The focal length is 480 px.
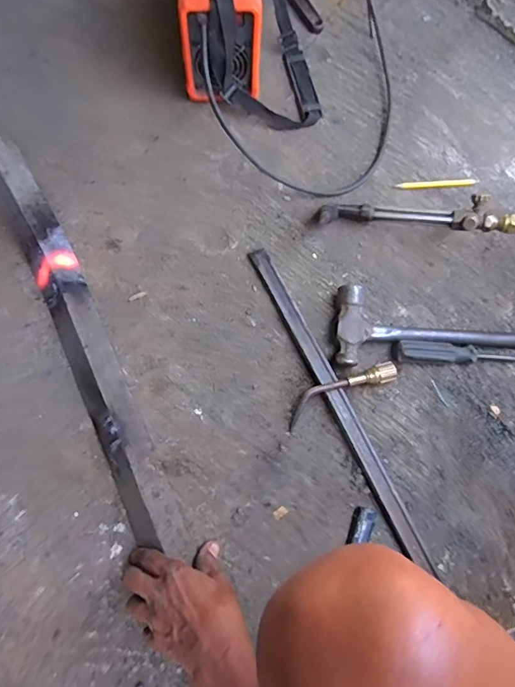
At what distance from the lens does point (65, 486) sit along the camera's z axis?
58.0 centimetres

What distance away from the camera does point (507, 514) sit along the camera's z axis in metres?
0.60

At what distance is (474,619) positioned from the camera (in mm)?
235

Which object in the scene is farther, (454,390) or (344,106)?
(344,106)

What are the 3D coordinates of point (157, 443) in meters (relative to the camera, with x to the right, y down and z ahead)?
(-0.123, 0.124, 0.592)

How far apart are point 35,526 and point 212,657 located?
269 mm

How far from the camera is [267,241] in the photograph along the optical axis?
68.2cm

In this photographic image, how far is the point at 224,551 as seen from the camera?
0.57m

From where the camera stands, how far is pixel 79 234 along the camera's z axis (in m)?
0.67

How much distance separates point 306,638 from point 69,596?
425 millimetres

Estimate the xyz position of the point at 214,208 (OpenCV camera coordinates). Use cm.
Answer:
(-6.2, -19.4, 69.3)

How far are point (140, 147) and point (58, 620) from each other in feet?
2.06

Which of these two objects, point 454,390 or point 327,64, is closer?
point 454,390

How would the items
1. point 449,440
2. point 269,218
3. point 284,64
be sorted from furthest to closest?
1. point 284,64
2. point 269,218
3. point 449,440

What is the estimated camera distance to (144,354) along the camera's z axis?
2.055ft

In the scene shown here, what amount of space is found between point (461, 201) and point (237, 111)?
35.9 cm

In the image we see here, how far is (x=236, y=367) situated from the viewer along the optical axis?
0.63 m

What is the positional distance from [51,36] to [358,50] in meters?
0.49

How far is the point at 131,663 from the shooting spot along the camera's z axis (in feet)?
1.72

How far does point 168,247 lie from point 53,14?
459 mm

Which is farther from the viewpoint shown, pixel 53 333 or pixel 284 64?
pixel 284 64

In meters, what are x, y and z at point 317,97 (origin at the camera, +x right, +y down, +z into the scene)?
(0.094, -0.388, 0.755)

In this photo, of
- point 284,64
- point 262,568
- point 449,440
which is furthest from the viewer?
point 284,64
